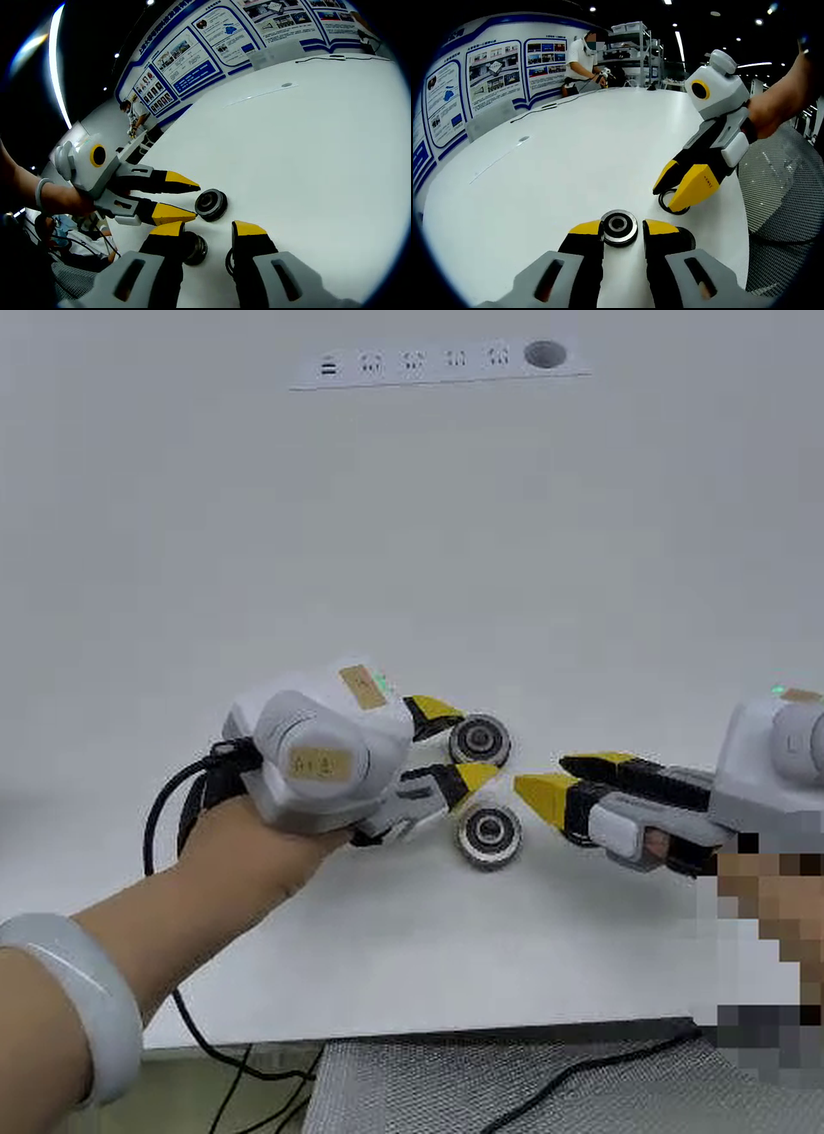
> How much distance separates the camera from pixel (114, 120), in mm? Answer in a sentence.
The depth of pixel (114, 120) is 3502 millimeters.
> What's the depth to pixel (215, 172), in mm? Answer in a sentence.
The depth of pixel (215, 172) is 236 millimeters.
> please estimate depth for pixel (137, 210)
(in mm) Answer in a sentence.
The depth of pixel (137, 210) is 130 millimeters.
> I'd like the distance from the camera to pixel (112, 93). (in mm) Answer in a sentence.
The camera's distance to pixel (112, 93) comes out to 3302 millimeters.
> How far from the camera would you say pixel (259, 135) is, in mm? Answer in a sentence.
Pixel (259, 135) has a depth from the camera of 242 millimeters.
> How much is the distance from pixel (259, 135) to pixel (233, 147), in mm? Answer in a sentence.
The real-world distance between pixel (259, 135) and pixel (233, 147) is approximately 58 millimeters.
> How far from the camera would you say pixel (147, 63) is, in mm? Answer in a sentence.
From the lens, pixel (147, 63) is about 2176 millimeters away.
